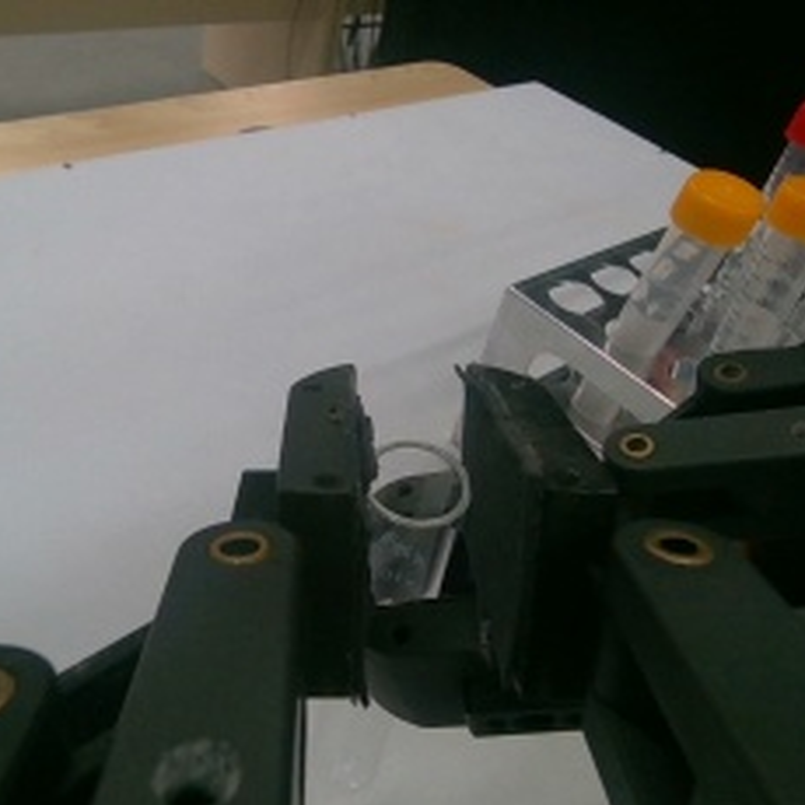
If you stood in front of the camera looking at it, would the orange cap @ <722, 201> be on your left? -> Yes.
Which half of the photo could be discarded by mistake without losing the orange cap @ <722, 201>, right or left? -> Left.
